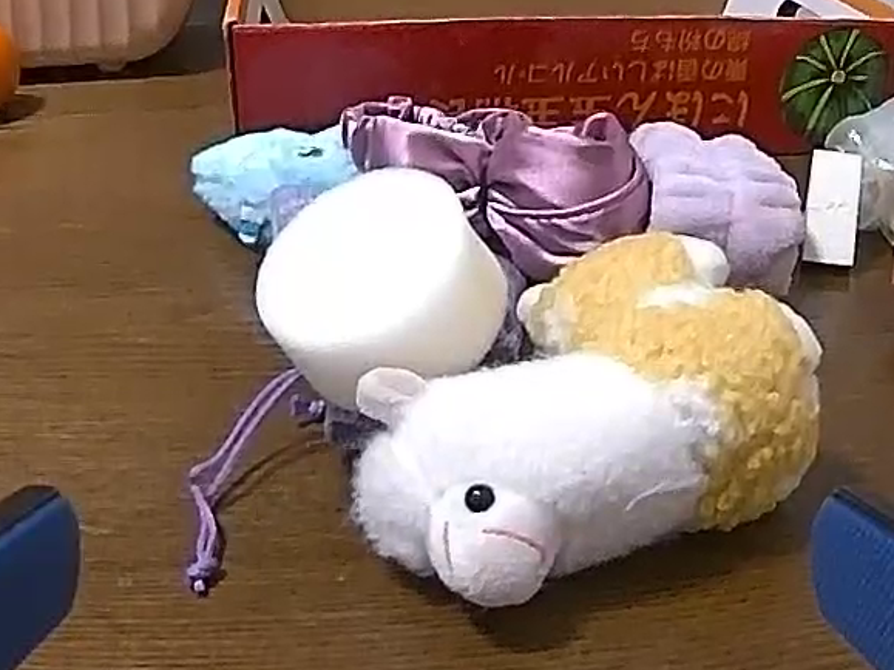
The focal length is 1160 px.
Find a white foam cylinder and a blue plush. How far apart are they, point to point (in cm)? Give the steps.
White foam cylinder: pixel (377, 291), depth: about 27.8 cm
Blue plush: pixel (253, 176), depth: about 42.4 cm
Difference across the image: about 6.4 cm
Depth difference = 42.4 - 27.8 = 14.6 cm
Total distance = sqrt(difference across the image^2 + depth difference^2) = sqrt(6.4^2 + 14.6^2) = 15.9 cm
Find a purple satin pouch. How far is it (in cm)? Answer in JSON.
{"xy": [533, 176], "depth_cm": 38.8}
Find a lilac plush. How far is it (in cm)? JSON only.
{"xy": [724, 182], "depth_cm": 38.8}
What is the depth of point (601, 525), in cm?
25.0
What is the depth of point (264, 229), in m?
0.423
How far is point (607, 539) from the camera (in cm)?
25.3
